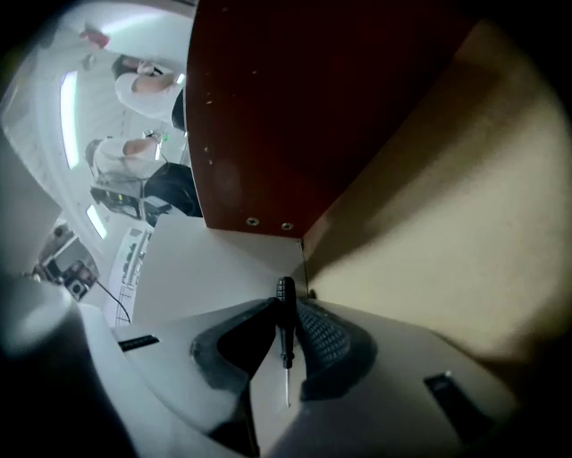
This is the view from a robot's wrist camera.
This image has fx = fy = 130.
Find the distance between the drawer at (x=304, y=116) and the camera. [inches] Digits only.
2.0
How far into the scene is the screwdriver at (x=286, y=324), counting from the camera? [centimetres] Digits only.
10.0
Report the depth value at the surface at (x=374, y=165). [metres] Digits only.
0.065
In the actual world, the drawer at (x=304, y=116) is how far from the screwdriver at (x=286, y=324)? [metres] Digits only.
0.139
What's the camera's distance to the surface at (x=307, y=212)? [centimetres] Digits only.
11.0
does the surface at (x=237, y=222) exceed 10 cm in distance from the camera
Yes.
